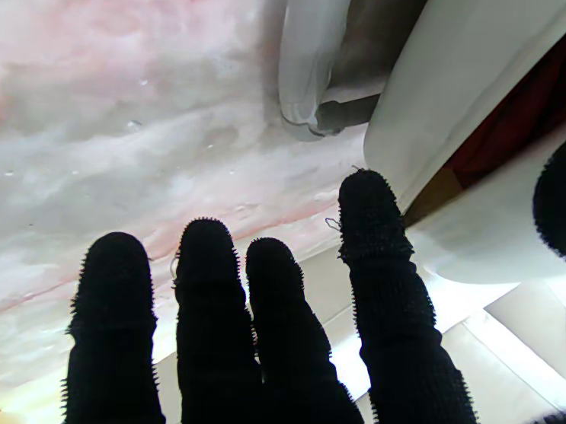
Prompt: distance from camera to pixel (139, 116)? Use mm.
Response: Approximately 162 mm.

Prompt: distance from camera to pixel (3, 358)? Use mm.
Response: About 315 mm.

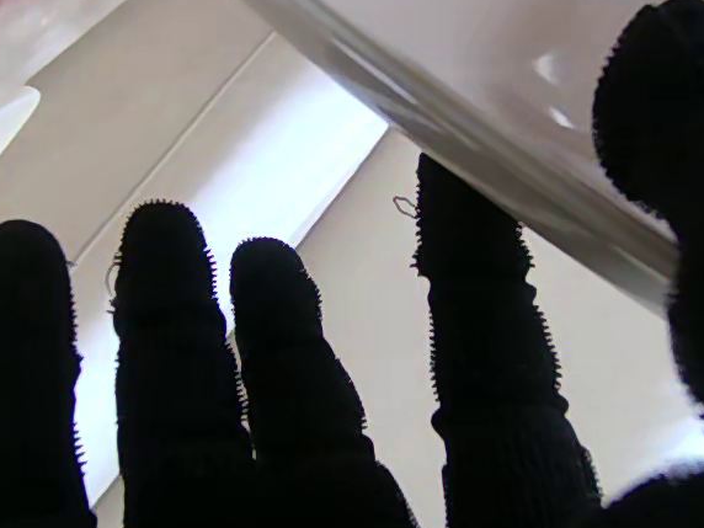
Prompt: distance from camera to pixel (264, 147)? Use mm.
Response: Approximately 361 mm.

Prompt: distance from camera to pixel (54, 80)? Use mm.
Response: About 349 mm.

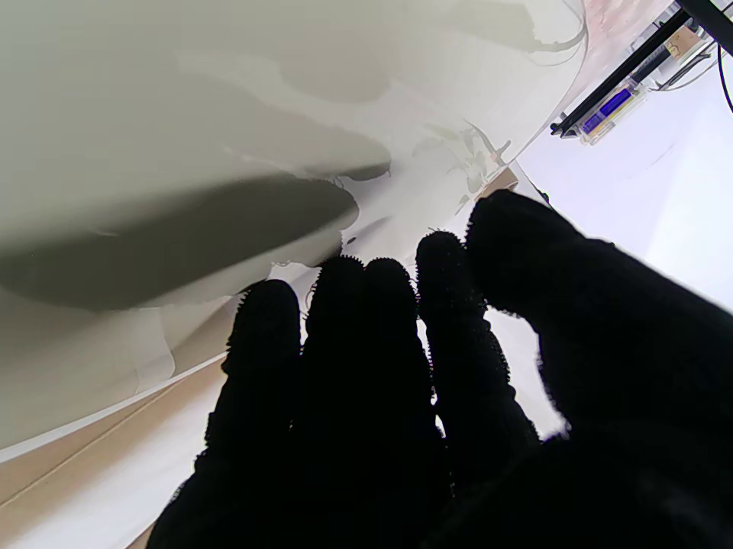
Prompt: distance from camera to pixel (635, 328)? Use mm.
Response: Approximately 59 mm.

Prompt: distance from camera to pixel (31, 518)? Use mm.
Response: About 319 mm.

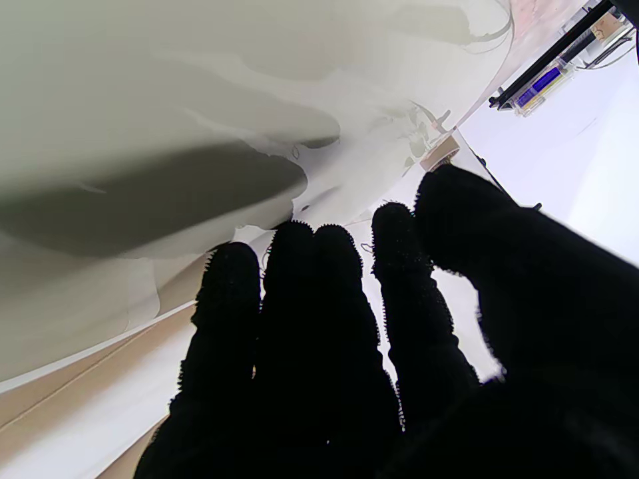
Prompt: distance from camera to pixel (210, 351)? Use mm.
Response: Approximately 94 mm.

Prompt: distance from camera to pixel (196, 360)? Use mm.
Response: About 94 mm.

